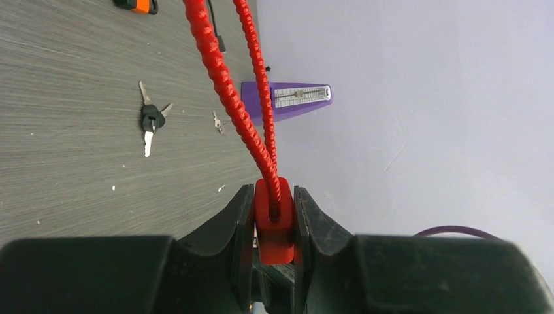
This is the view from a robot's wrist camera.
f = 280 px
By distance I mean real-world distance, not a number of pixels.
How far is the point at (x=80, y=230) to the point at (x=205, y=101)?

11.8 inches.

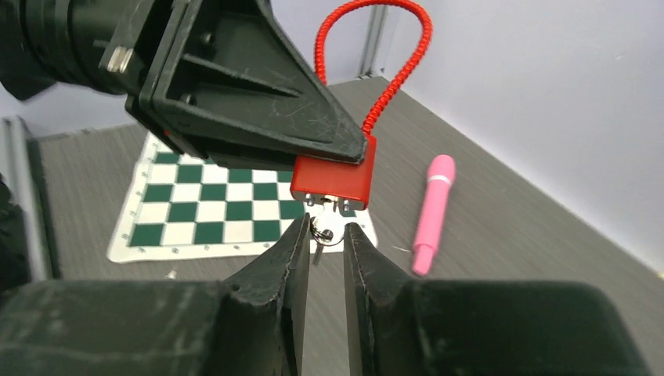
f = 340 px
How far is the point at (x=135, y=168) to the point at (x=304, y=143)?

18.2 inches.

